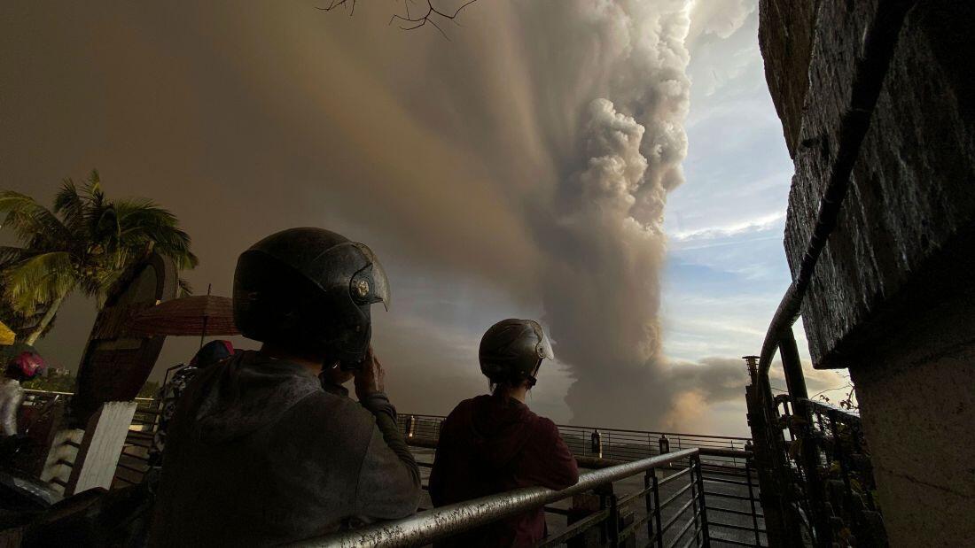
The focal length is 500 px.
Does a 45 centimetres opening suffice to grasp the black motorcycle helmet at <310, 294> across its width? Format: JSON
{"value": true}
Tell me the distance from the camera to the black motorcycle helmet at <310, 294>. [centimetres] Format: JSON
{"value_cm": 101.9}
